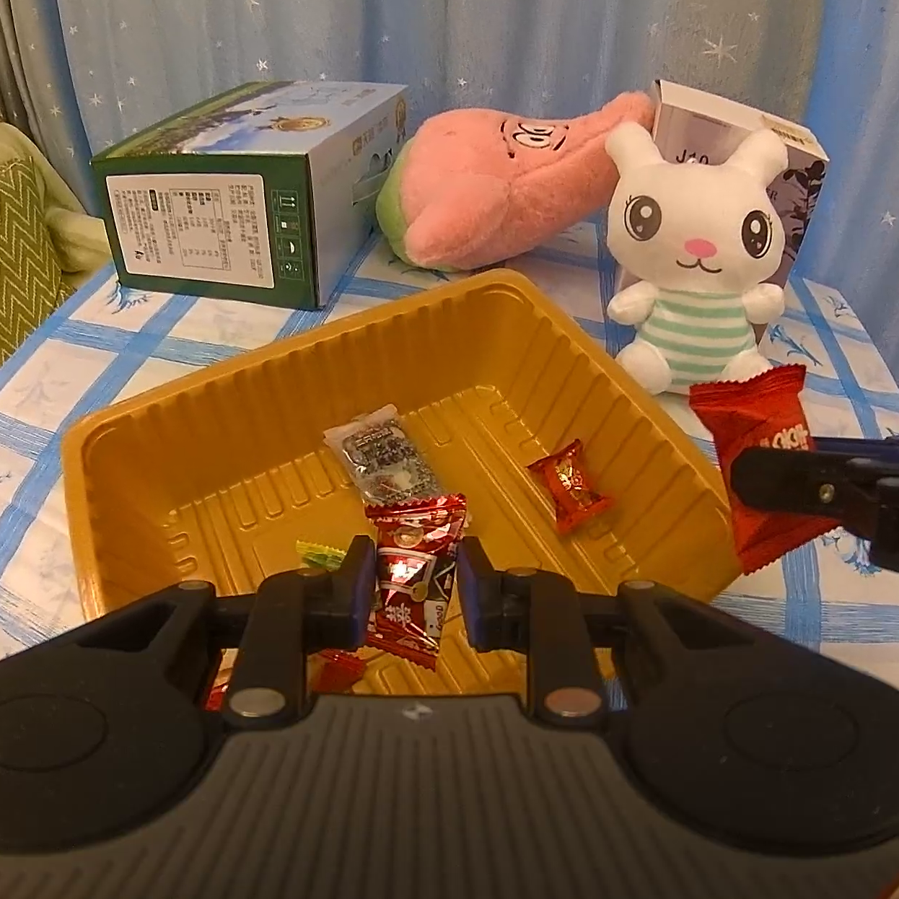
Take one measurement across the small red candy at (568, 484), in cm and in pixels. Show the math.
Physical size ≈ 4.1 cm
Edges: (552, 453), (587, 521)
Size in pixels = √((587 - 552)² + (521 - 453)²) = 76 px
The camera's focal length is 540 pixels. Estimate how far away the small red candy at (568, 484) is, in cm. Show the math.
Distance = focal length × physical size / size in pixels = 540 × 4.1 / 76 = 29.1 cm
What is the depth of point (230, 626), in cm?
8.9
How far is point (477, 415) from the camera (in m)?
0.325
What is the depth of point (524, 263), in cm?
46.6
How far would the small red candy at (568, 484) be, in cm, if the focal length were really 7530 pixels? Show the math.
Distance = focal length × physical size / size in pixels = 7530 × 4.1 / 76 = 406.2 cm
